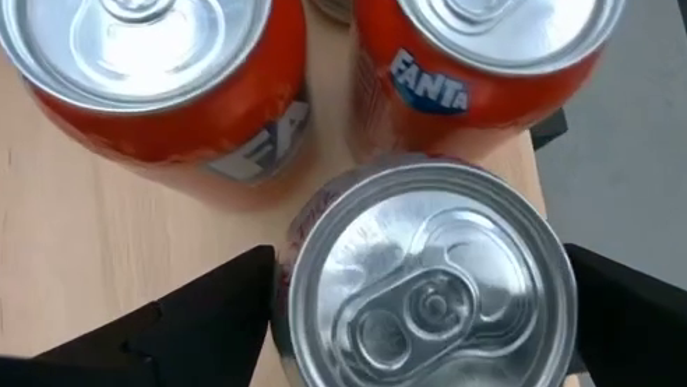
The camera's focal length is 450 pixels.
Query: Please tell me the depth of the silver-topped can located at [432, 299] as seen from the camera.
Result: 8.2 cm
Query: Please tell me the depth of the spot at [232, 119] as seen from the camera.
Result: 9.7 cm
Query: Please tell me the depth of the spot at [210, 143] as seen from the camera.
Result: 9.9 cm
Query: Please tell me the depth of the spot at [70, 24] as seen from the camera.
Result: 9.2 cm
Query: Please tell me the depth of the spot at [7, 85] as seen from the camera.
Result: 36.9 cm
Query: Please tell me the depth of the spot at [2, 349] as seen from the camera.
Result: 33.9 cm
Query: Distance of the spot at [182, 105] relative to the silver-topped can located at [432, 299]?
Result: 6.0 cm
